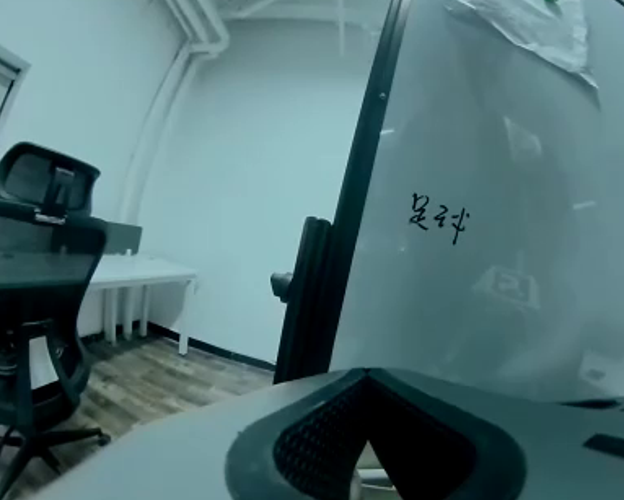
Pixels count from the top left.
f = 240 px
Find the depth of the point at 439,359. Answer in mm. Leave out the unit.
163
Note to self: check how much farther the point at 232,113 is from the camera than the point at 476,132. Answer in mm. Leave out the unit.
1912
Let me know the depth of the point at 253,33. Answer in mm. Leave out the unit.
2058
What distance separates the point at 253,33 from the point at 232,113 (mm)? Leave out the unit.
964
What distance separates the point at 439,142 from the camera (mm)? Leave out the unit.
166
